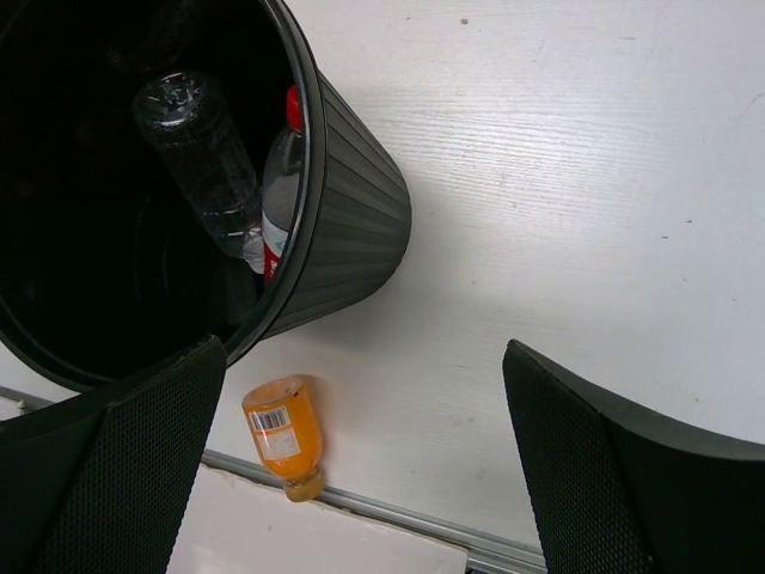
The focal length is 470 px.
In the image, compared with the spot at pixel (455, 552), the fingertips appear higher.
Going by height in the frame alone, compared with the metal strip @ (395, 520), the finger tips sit higher.
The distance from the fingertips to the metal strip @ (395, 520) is 39 centimeters.
